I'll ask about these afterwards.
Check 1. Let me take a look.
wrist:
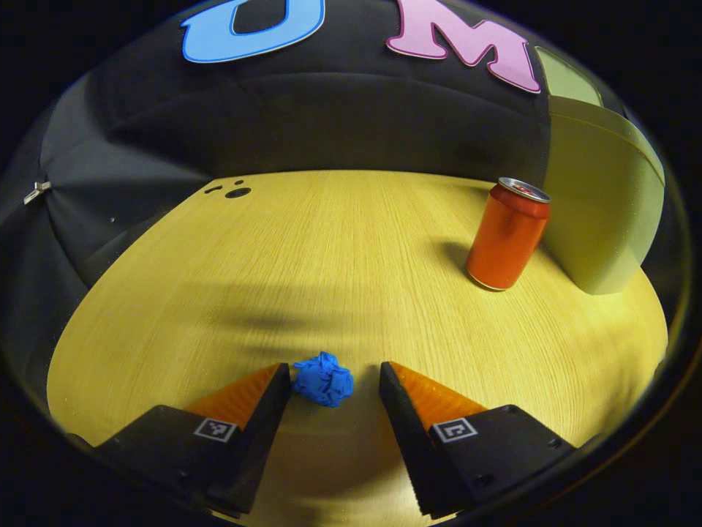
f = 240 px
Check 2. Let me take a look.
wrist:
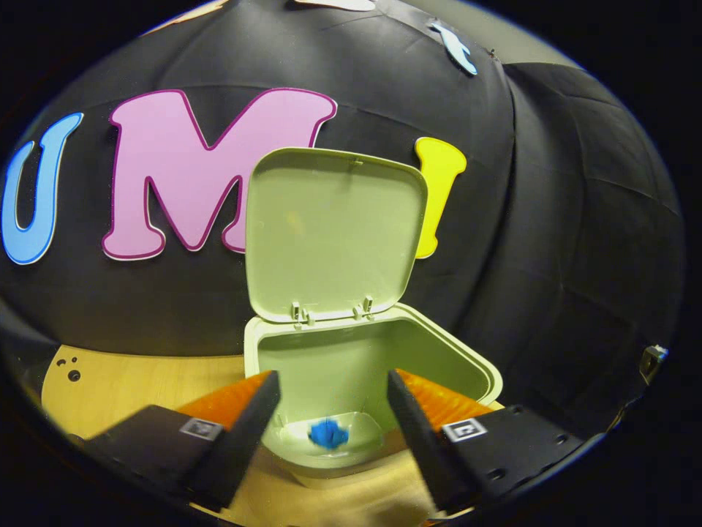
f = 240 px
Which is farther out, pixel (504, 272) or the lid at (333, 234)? Pixel (504, 272).
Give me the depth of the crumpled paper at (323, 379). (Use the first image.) Around 123 mm.
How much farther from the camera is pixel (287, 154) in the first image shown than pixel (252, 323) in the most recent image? 225 mm.
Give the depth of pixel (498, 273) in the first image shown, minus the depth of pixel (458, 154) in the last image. -237 mm.
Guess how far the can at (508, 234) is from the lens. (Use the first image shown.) Around 170 mm.
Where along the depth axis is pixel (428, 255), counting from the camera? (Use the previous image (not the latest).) Around 263 mm.
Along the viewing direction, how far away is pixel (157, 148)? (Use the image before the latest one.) Around 348 mm.
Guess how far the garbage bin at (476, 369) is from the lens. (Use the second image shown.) Around 172 mm.
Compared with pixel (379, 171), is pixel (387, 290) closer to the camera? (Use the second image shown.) No.
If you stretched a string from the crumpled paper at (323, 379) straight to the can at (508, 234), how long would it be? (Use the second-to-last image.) Around 192 mm.
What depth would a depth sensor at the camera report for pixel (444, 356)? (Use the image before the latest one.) Around 157 mm.
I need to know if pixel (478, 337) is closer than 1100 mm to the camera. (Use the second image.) Yes.
